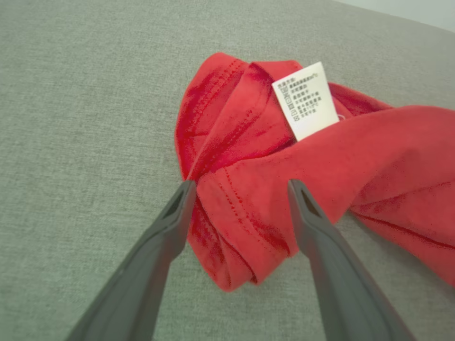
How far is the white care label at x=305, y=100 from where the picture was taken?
The white care label at x=305, y=100 sits about 11.8 cm away.
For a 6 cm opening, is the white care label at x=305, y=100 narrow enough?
Yes
